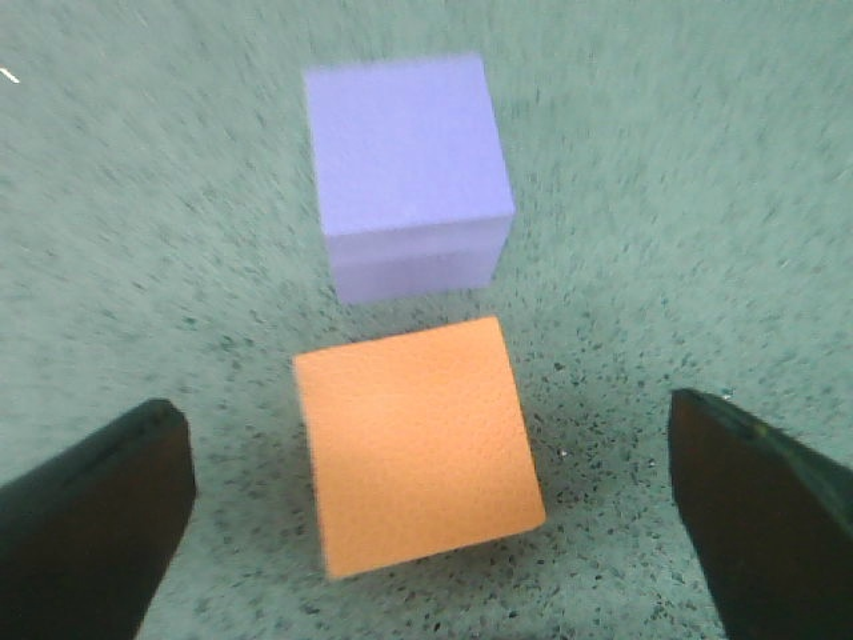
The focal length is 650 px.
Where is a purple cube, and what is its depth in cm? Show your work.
Pixel: (413, 183)
Edge pixels: (318, 188), (505, 166)
Size in pixels = sqrt((505 - 318)^2 + (188 - 166)^2) = 188 px
Actual size ≈ 5.9 cm
Distance = focal length * actual size / size in pixels = 650 * 5.9 / 188 = 20.4 cm
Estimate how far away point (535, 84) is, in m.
0.291
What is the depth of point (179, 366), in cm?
24.0
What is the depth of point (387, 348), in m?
0.183
